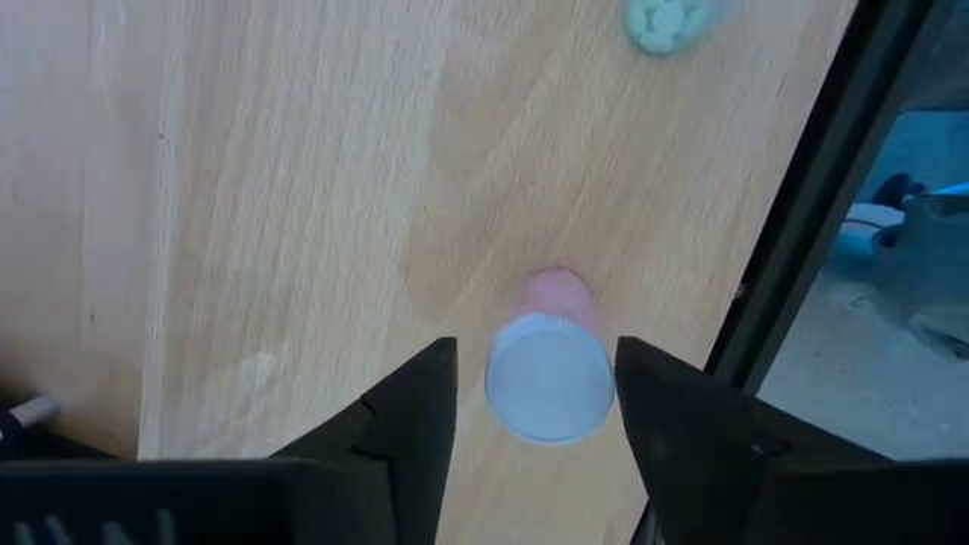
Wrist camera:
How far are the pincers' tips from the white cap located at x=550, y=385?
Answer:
0.4 inches.
